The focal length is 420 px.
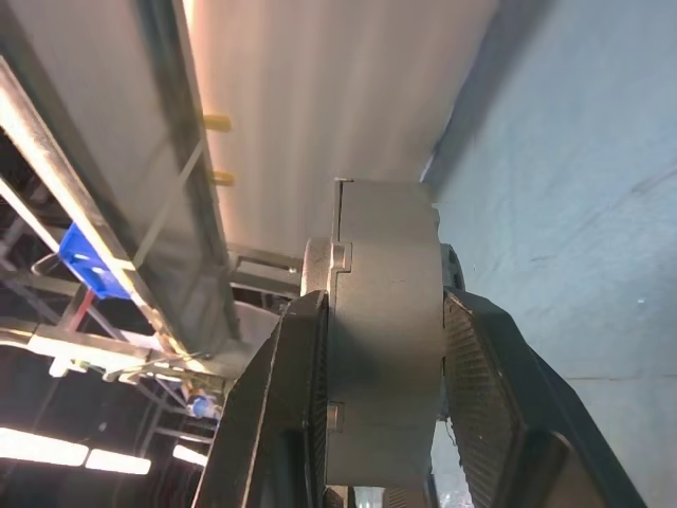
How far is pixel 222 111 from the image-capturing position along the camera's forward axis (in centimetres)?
77.7

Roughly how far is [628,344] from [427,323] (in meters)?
0.155

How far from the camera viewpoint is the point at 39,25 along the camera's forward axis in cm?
30.5

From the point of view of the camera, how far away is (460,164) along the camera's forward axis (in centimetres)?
57.7

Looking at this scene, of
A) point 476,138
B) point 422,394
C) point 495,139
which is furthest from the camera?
point 476,138

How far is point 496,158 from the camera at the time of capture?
1.402 feet

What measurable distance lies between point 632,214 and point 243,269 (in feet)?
3.384

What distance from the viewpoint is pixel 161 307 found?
2.452 ft

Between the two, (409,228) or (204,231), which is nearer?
(409,228)

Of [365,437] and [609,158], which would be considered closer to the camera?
[365,437]

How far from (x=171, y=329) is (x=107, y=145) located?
1.624 ft

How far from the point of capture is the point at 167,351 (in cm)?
96.9

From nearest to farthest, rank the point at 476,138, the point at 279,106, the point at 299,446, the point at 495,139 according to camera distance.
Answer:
the point at 299,446 < the point at 495,139 < the point at 476,138 < the point at 279,106

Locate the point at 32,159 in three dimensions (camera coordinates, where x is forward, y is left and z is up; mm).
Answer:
(376, 281, 88)

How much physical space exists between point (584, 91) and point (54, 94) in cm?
40.8

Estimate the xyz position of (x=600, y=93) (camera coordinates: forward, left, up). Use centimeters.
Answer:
(26.3, -16.8, 10.3)

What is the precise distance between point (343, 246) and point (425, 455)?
0.054m

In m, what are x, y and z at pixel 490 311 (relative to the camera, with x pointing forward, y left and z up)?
(0.079, -0.029, -0.011)

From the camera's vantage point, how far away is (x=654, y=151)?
8.05 inches

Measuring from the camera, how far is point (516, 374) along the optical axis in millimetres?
65

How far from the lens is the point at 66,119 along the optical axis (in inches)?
14.28

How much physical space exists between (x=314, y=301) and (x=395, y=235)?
1.03 inches
